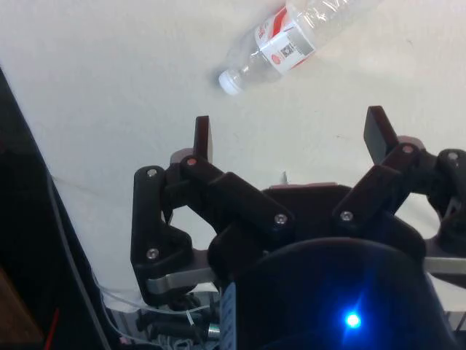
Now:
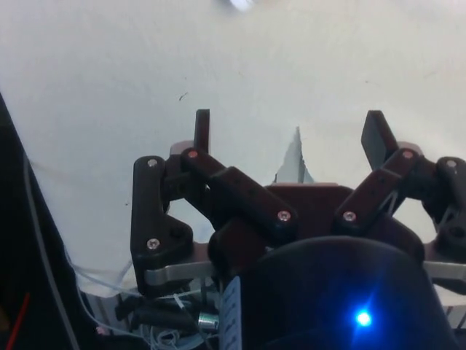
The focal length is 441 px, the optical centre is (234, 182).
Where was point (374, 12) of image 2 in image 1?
[338, 86]
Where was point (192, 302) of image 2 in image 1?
[202, 315]
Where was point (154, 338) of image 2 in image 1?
[171, 346]
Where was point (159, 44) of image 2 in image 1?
[168, 115]
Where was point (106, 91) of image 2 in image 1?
[126, 150]
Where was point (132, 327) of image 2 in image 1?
[151, 337]
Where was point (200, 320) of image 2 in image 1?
[210, 330]
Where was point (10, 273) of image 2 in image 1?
[41, 290]
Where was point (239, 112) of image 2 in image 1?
[235, 162]
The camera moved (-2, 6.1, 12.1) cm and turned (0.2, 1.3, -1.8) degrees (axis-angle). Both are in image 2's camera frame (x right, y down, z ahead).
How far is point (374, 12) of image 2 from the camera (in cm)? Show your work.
In image 1: (338, 86)
Lens distortion: small
Without the rotation = (338, 86) rotated by (-0.2, -1.3, 1.8) degrees = (330, 91)
Disparity in y = 91 - 12 = 79 px
Pixels from centre = 91 - 182 = -91 px
Depth = (focal length × move down - pixels from centre × move ahead) / disparity = (441 × 6.1 - (-91) × 12.1) / 79 = (2690.1 - (-1101.1)) / 79 = 3791.2 / 79 = 48.0 cm
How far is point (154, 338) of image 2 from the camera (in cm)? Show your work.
In image 1: (171, 346)
Lens distortion: small
Without the rotation = (171, 346) rotated by (-0.2, -1.3, 1.8) degrees = (155, 346)
Disparity in y = 346 - 338 = 8 px, too small to triangulate
Depth by eye ≈ 88.6 cm
